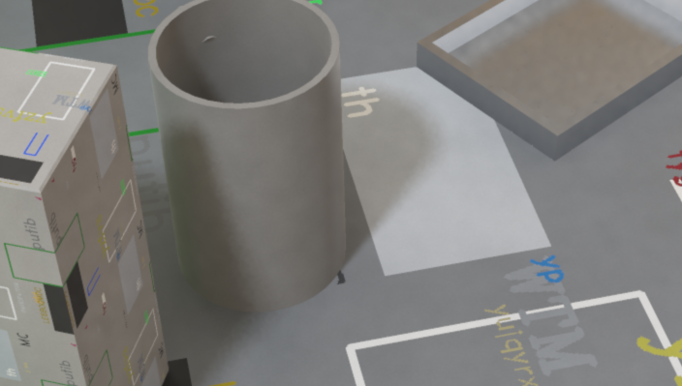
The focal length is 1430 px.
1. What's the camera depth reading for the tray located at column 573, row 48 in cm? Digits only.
72.8
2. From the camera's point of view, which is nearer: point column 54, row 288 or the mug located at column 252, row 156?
point column 54, row 288
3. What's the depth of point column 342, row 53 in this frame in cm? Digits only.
73.4
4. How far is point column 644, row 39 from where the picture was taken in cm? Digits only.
73.2
